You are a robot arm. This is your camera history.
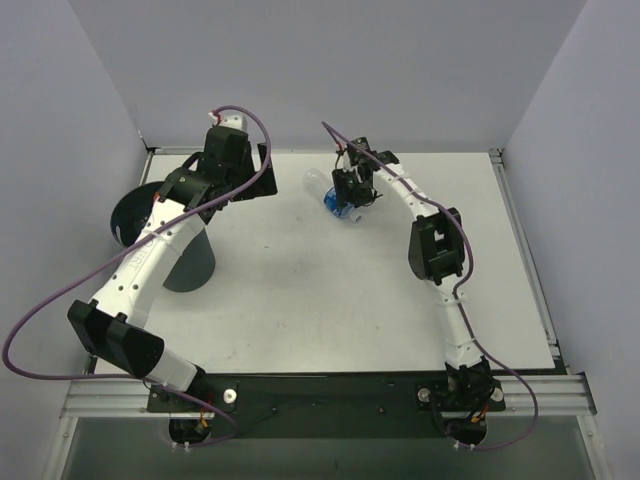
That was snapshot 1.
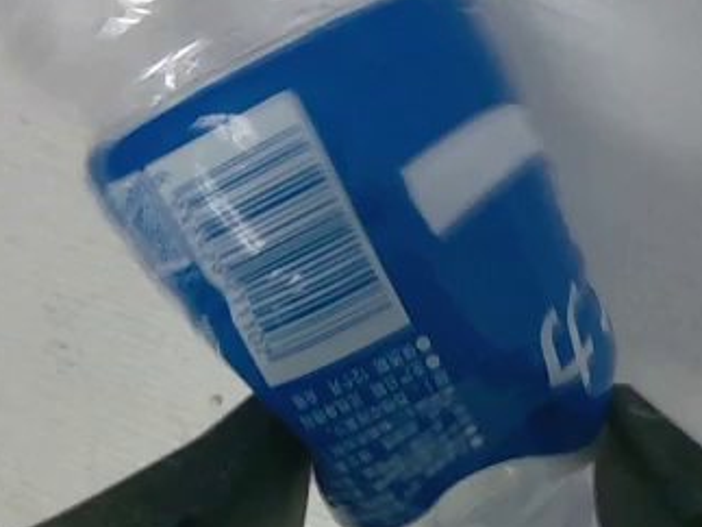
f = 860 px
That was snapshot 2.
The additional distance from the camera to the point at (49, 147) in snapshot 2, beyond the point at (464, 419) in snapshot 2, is 0.073 m.
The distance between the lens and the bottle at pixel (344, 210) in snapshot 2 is 0.106 m.
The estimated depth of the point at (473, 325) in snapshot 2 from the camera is 0.111 m.
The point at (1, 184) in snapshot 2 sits 0.194 m from the camera.
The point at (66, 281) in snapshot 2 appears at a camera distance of 0.199 m.
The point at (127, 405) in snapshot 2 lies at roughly 0.207 m from the camera.
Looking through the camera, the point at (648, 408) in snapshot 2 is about 0.122 m away.
